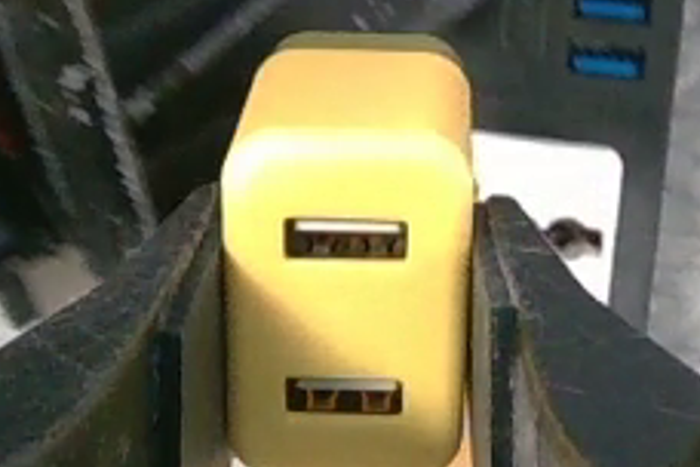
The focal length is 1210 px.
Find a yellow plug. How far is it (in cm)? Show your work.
Pixel: (348, 179)
Edges: (225, 256), (468, 256)
Size in pixels = 468 - 225 = 243 px
True size ~ 2.6 cm
Distance = focal length * true size / size in pixels = 1210 * 2.6 / 243 = 12.9 cm
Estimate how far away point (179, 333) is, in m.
0.106
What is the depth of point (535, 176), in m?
0.208
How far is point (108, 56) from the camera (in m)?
0.142
